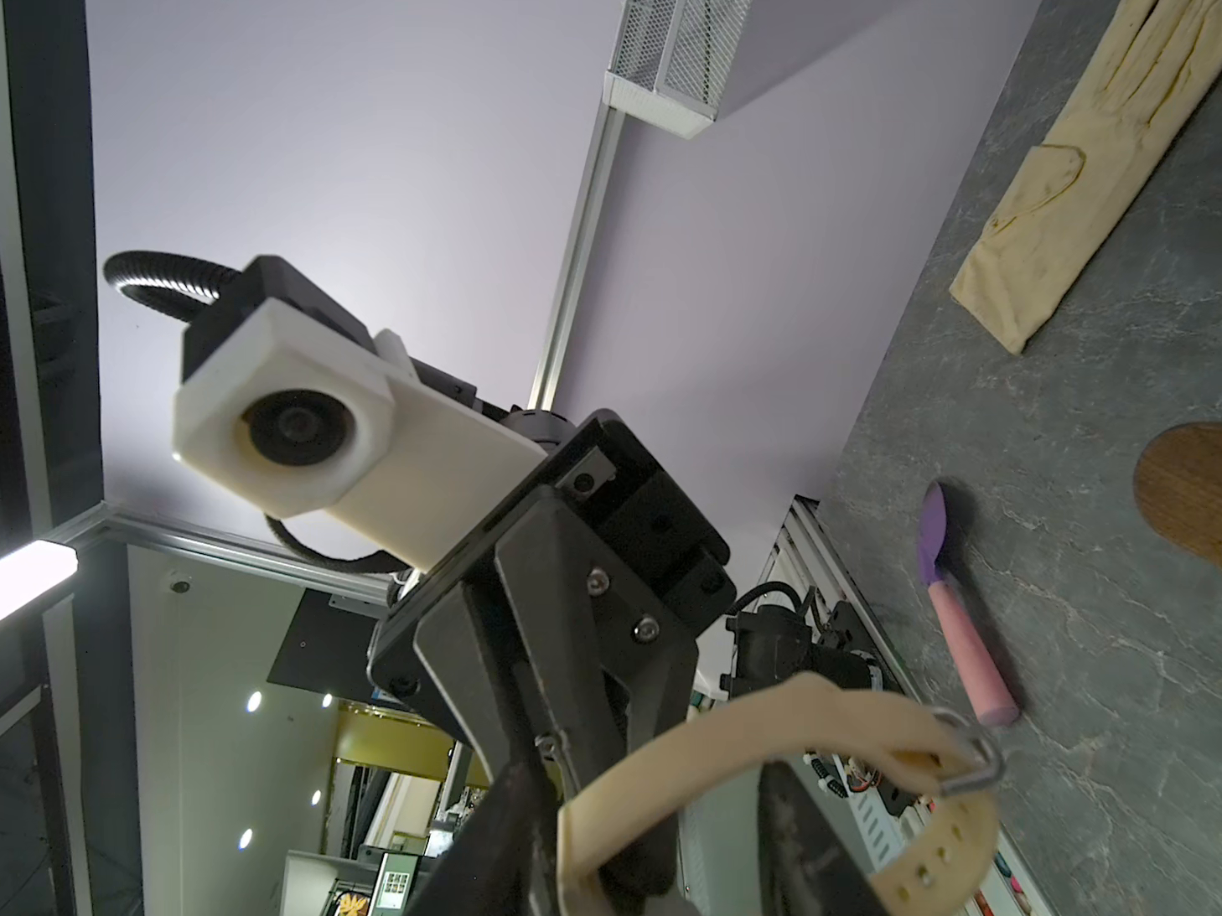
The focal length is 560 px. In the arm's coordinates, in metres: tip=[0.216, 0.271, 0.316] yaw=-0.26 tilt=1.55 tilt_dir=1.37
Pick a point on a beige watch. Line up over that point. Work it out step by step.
Beige watch: pixel (901, 727)
Spot straight below the gripper: (643, 798)
Offset right in the picture ≈ 0.022 m
Offset up in the picture ≈ 0.005 m
Picture right, in the arm's axes = (cos(yaw), sin(yaw)) = (cos(-0.26), sin(-0.26)) = (0.966, -0.257)
Picture up, in the arm's axes = (-sin(yaw), cos(yaw)) = (0.257, 0.966)
Move = offset right * picture right + offset up * picture up = 0.022 * (0.966, -0.257) + 0.005 * (0.257, 0.966) = (0.023, -0.001) m
Goal = tip + move = (0.216, 0.271) + (0.023, -0.001) = (0.239, 0.270) m
Distance to move = sqrt(0.023^2 + (-0.001)^2) = 0.023 m
Lined up before moving (within 0.02 m)? 0.023 >= 0.02, so no
